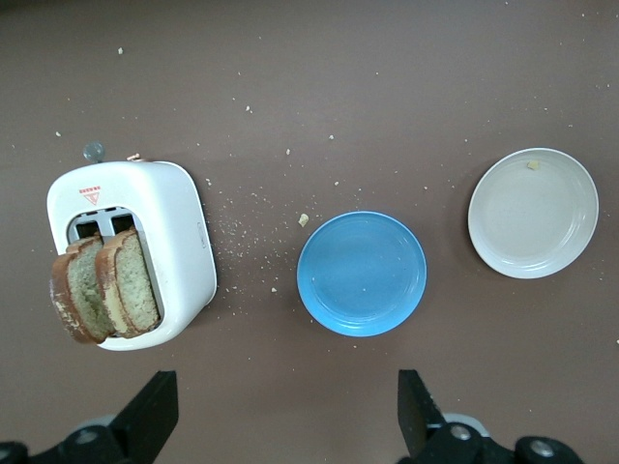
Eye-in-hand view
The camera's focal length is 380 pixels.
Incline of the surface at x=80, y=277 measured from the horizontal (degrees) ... 88 degrees
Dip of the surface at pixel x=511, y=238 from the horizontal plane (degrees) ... 6 degrees
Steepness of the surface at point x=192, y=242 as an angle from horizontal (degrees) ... 90 degrees
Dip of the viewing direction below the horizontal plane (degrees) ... 81 degrees
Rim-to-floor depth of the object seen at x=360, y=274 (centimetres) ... 1.7 centimetres
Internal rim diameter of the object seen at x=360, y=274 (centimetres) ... 18.6 centimetres
